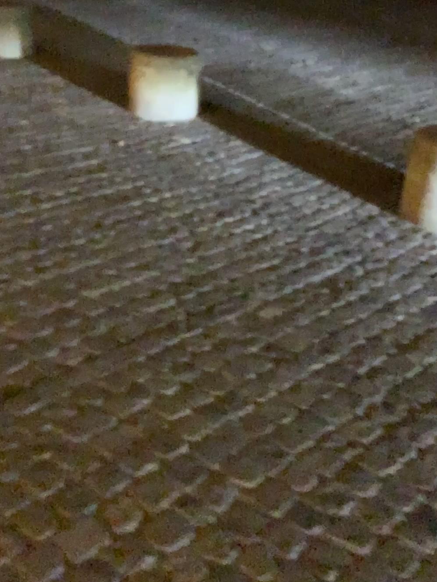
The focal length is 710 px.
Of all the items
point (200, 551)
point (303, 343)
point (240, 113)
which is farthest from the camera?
point (240, 113)

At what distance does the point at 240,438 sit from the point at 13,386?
2.24 ft

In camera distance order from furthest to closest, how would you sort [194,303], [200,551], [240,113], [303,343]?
[240,113] > [194,303] > [303,343] > [200,551]

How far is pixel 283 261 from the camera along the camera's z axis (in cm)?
298

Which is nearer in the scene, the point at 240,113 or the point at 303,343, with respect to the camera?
the point at 303,343

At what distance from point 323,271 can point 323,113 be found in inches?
91.4

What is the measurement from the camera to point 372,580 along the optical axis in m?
1.60

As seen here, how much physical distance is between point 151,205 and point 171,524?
1989 mm

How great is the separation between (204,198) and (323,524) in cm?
213

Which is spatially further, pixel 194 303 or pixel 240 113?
pixel 240 113

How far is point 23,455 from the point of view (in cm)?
186

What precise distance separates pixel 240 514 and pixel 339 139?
330 centimetres

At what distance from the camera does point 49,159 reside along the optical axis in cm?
389

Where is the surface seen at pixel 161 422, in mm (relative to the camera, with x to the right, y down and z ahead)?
(-159, 366, 2013)

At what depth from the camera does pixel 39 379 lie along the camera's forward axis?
2139 mm

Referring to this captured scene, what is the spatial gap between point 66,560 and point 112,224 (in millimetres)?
1820

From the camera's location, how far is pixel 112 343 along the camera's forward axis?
234 centimetres

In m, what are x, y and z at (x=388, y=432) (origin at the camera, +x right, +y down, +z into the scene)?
(0.48, 0.40, 2.05)

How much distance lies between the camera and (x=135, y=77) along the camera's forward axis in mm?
4726

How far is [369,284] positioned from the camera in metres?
2.86

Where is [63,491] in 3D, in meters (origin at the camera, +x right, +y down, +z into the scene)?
(-0.38, 0.48, 1.76)

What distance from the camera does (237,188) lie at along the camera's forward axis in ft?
12.3
